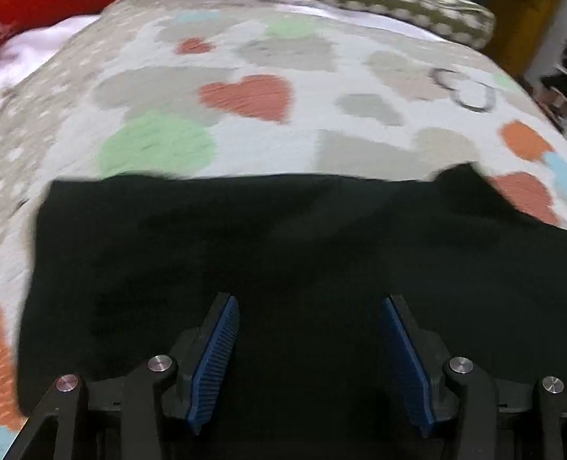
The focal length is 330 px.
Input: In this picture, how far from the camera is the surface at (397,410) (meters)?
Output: 0.127
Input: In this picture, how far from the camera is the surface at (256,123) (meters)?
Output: 0.268
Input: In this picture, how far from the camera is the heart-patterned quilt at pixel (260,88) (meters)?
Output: 0.305
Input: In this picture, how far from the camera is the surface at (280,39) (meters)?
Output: 0.378
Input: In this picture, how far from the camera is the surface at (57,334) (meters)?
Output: 0.122
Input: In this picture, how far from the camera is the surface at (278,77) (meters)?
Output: 0.324
